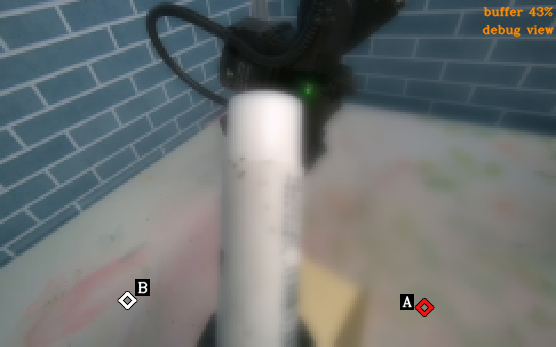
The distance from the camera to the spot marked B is 29.4 cm.
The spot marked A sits 27.6 cm from the camera.
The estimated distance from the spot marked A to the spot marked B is 37.1 cm.
